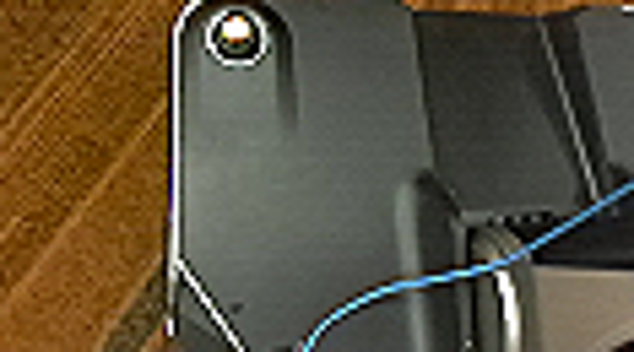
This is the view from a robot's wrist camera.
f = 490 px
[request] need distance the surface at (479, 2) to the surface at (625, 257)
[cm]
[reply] approximately 60.6 cm
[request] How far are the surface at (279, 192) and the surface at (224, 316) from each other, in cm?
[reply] approximately 11.2 cm
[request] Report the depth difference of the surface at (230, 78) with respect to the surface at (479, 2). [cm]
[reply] approximately -36.3 cm
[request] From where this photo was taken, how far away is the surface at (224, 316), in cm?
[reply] approximately 41.6 cm
